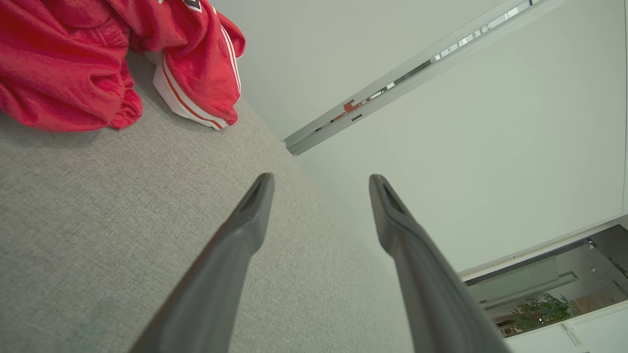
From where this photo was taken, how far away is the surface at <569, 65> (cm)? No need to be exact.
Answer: approximately 64 cm
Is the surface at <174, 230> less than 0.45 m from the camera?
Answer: yes
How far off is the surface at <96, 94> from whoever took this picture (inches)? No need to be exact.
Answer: approximately 6 in
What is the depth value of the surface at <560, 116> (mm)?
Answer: approximately 722 mm
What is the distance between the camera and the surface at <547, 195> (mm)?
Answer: approximately 888 mm
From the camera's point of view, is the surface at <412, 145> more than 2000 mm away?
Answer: no
